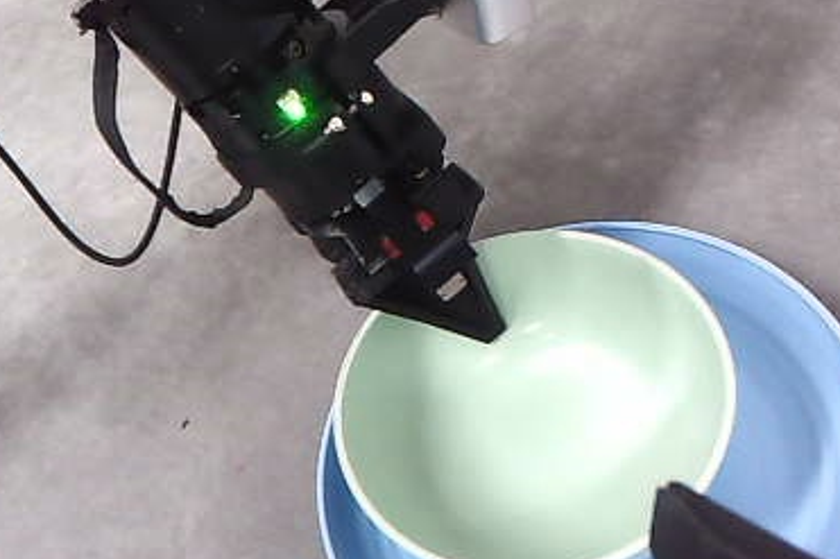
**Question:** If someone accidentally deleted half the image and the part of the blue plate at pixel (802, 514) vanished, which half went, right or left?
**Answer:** Right

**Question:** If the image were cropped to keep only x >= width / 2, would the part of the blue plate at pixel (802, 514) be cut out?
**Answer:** No

